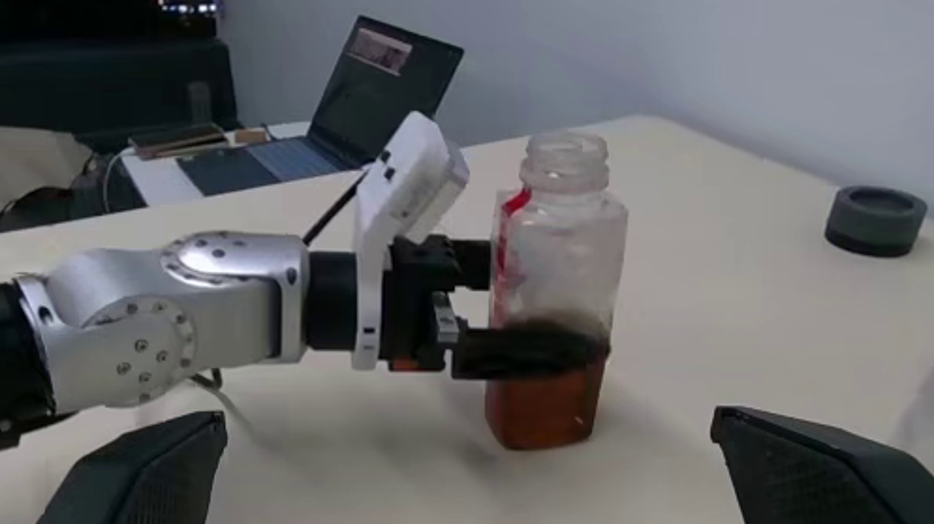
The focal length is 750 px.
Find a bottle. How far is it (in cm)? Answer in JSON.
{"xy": [562, 228], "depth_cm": 30.9}
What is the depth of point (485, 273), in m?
0.367
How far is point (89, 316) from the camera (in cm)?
28.6
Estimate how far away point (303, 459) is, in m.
0.375
